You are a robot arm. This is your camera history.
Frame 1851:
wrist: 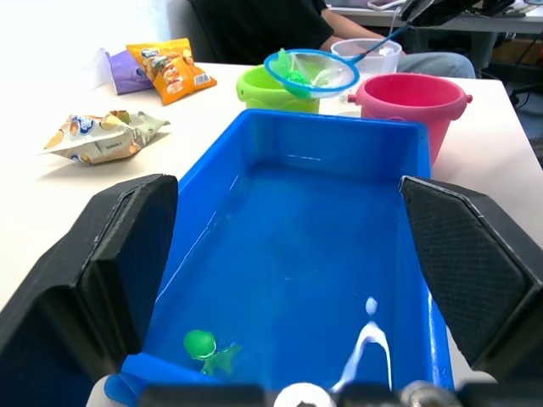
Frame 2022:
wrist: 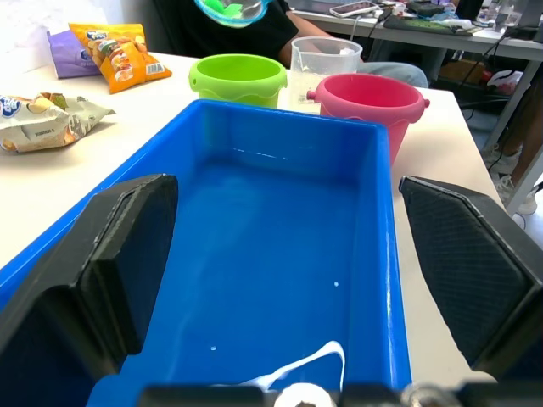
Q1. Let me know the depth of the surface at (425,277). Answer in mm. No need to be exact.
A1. 86

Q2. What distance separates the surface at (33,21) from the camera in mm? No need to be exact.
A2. 605

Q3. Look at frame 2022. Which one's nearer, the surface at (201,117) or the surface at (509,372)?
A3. surface at (509,372)

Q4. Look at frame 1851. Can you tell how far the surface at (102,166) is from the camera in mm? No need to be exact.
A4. 425

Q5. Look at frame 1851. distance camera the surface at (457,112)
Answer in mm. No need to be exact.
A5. 318

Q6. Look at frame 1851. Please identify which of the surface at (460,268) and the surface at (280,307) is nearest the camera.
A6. surface at (460,268)

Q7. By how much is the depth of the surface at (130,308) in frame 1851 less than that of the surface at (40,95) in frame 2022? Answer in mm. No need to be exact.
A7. 285

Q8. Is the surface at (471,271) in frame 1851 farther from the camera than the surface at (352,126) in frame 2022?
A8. No

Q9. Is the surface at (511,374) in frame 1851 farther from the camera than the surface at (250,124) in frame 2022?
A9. No

